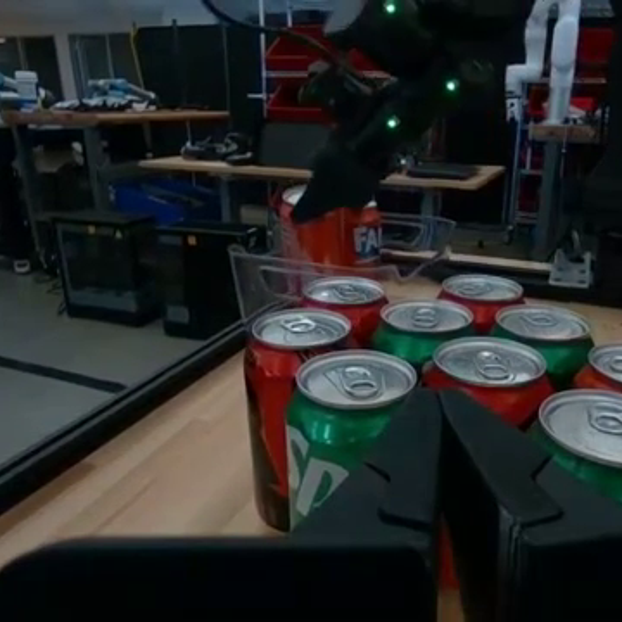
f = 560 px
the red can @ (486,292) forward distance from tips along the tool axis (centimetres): 25.9
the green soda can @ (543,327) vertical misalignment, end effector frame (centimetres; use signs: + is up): -5.8
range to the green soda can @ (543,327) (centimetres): 31.6
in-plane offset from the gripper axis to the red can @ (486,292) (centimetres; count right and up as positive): 5.9, -5.7
